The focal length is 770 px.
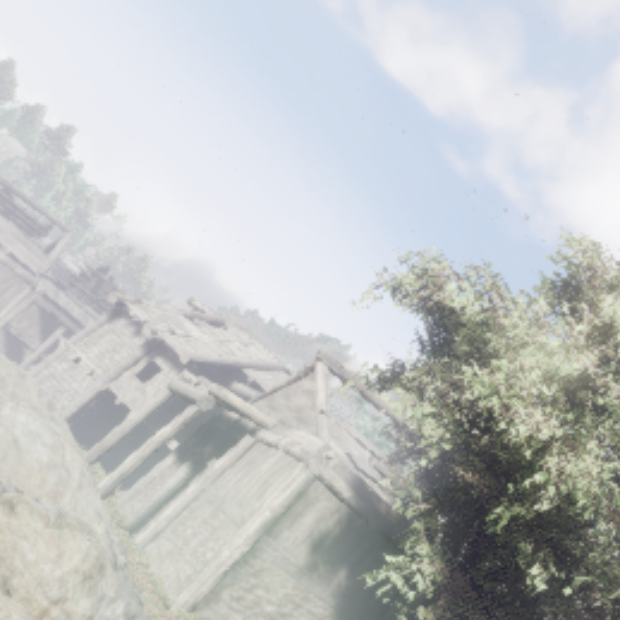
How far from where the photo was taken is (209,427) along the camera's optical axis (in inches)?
1160

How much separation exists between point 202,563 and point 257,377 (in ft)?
48.7

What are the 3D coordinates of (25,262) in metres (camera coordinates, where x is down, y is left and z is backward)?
(-2.16, 15.43, -48.61)

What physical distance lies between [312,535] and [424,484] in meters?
8.01

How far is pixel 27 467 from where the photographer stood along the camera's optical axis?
648 inches

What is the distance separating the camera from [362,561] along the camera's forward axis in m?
21.6

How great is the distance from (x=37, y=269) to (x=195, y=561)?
31.8m

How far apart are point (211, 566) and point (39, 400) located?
640 cm

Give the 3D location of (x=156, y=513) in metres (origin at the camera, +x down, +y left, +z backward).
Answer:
(6.84, 4.73, -25.93)

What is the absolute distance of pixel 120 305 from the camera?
35.6 m

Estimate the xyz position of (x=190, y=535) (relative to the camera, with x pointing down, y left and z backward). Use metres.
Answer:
(6.70, 3.27, -22.79)

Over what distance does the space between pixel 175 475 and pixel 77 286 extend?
3192 centimetres

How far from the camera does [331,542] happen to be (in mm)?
21303

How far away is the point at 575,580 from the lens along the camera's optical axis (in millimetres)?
11002

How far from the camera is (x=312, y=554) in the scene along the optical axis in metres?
21.1

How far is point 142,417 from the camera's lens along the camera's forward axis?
28.8m

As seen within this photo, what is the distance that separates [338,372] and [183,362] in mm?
8876

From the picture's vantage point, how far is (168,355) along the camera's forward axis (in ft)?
111
